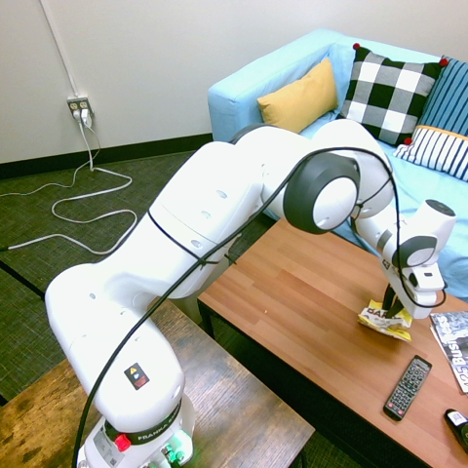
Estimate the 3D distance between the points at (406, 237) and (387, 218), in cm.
6.0
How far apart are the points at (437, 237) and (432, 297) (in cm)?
14.8
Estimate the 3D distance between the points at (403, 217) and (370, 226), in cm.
7.0
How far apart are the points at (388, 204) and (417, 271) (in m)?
0.319
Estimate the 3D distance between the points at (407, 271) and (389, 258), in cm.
10.7
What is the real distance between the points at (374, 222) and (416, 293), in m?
0.191
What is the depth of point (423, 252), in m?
0.759
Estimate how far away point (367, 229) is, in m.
0.814
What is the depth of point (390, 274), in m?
0.958
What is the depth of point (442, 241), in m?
0.802
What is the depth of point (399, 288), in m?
0.919
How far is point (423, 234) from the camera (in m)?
0.758
